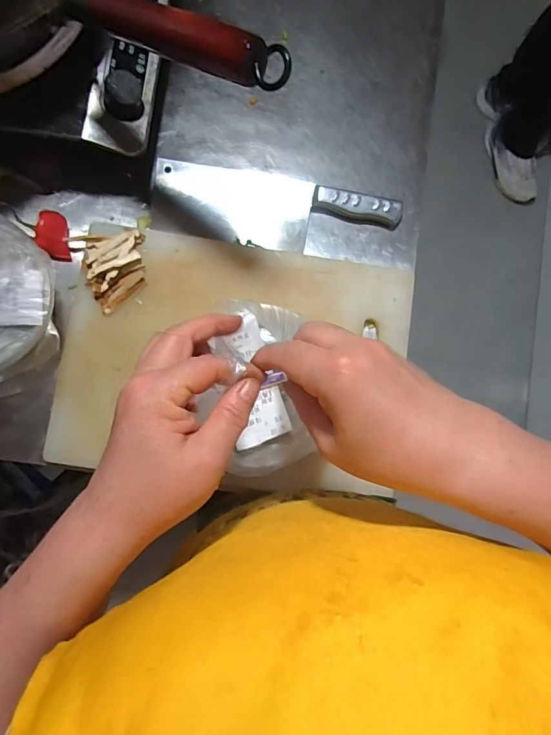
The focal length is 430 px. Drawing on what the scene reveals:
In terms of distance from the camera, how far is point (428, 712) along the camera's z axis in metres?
0.147

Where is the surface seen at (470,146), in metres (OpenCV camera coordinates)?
(0.716, -0.808, 1.576)

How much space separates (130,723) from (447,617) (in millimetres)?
121

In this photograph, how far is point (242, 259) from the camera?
0.509 meters

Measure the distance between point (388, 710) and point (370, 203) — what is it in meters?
0.502

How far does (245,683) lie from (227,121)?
58.6cm

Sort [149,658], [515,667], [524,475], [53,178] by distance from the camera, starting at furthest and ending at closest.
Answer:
[53,178] → [524,475] → [149,658] → [515,667]

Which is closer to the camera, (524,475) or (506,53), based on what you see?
(524,475)

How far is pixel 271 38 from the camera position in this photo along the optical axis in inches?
22.45

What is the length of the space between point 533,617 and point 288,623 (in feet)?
0.302

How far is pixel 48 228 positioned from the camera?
0.492 m

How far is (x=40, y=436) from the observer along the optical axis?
0.489m

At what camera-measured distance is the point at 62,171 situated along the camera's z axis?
1.714ft

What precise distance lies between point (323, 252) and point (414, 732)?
0.474 m

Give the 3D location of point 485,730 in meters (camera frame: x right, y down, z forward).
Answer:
(0.068, 0.118, 0.139)

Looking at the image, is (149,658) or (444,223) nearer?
(149,658)

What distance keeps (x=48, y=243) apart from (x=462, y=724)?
543 millimetres

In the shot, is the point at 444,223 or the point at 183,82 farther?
the point at 444,223

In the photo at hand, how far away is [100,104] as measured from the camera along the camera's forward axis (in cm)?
46.4

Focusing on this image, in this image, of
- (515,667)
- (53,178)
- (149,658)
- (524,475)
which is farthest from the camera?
(53,178)

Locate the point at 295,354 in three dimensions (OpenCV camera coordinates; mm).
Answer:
(11, -7, 239)

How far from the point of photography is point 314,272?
51.7cm

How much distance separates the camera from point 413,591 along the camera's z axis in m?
0.178
